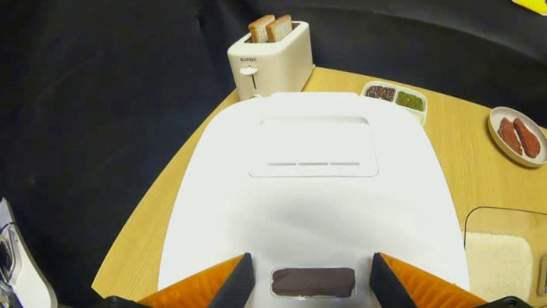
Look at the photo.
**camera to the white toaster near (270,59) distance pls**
about 39.7 centimeters

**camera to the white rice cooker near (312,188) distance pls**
about 17.4 centimeters

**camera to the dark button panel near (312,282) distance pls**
about 12.9 centimeters

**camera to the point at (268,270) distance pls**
about 14.1 centimeters

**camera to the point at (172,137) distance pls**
about 79.8 centimeters

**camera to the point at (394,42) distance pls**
about 55.3 centimeters

